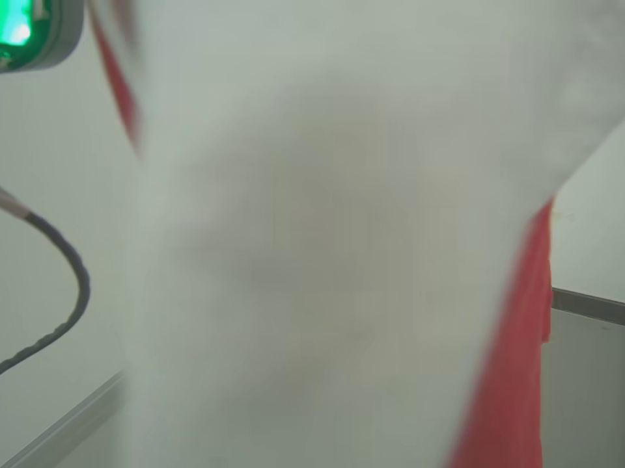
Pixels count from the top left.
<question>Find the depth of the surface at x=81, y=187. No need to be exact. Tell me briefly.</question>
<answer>Close to 58 cm.</answer>
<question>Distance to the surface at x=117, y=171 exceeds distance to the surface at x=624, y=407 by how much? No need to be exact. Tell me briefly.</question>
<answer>20 cm.</answer>
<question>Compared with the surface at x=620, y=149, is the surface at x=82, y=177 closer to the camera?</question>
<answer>no</answer>
